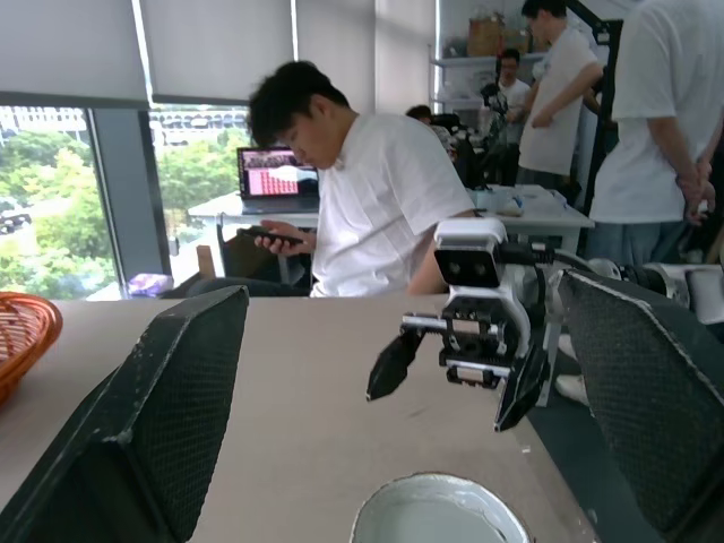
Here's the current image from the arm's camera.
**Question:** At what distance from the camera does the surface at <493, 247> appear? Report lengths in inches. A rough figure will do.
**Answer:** 12

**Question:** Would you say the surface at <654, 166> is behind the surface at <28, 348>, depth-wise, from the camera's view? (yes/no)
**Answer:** yes

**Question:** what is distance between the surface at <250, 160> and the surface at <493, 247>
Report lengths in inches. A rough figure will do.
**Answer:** 48

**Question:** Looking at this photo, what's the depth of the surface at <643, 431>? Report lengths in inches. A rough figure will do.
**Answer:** 3

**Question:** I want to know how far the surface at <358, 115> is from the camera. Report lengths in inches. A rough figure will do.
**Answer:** 40

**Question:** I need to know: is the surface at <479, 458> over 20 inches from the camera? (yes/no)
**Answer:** no

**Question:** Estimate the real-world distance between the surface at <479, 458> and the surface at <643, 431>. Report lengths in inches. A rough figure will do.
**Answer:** 13

